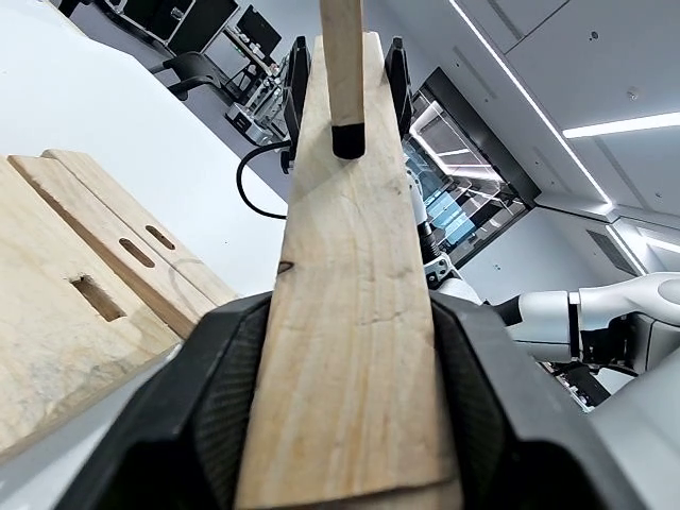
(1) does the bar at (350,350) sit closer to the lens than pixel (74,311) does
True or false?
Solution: true
